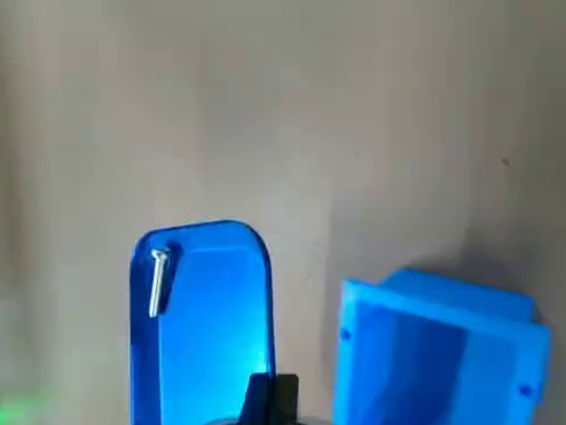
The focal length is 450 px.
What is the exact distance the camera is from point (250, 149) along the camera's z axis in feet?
1.25

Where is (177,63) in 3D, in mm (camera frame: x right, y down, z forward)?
(-95, -134, 411)

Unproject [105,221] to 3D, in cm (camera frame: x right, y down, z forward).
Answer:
(-20.1, 1.1, 51.2)

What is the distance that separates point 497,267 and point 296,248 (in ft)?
0.52

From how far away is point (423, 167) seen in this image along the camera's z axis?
0.30 metres

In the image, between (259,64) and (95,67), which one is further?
(95,67)

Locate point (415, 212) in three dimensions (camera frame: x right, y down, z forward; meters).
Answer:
(0.093, 0.000, 0.310)

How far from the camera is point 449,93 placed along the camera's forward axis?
0.28m

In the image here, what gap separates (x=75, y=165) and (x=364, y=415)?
42.0 centimetres

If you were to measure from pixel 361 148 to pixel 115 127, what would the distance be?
27.9cm

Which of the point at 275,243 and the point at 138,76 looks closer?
the point at 275,243

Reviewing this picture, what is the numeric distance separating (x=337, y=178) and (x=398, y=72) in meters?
0.09

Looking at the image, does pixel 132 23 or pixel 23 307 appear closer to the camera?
pixel 132 23

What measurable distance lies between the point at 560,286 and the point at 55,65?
1.760 feet

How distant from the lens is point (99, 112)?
0.48 metres

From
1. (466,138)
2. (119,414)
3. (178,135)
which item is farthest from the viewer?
(119,414)

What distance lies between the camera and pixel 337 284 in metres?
0.35

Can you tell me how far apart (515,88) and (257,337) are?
0.21m

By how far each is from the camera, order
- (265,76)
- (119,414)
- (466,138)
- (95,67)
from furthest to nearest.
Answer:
(119,414), (95,67), (265,76), (466,138)

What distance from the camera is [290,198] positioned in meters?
0.37

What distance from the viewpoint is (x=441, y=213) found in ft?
0.98

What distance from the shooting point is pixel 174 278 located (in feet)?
0.59

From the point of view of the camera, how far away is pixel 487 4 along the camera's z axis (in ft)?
0.87
